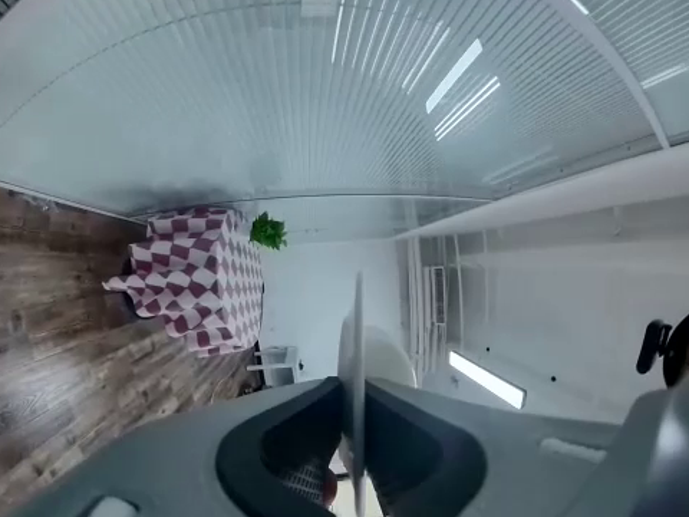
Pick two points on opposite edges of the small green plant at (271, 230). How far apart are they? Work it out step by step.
Real span: about 18.5 cm
Edges: (250, 230), (286, 230)
Span in pixels = 286 - 250 = 36 px
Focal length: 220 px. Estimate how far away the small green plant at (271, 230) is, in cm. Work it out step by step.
Depth = focal length * real span / span in pixels = 220 * 18.5 / 36 = 113.1 cm
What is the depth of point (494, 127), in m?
0.55
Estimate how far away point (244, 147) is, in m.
0.61
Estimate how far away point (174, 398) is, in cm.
118.1
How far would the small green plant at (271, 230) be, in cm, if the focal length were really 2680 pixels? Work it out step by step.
Depth = focal length * real span / span in pixels = 2680 * 18.5 / 36 = 1377.2 cm
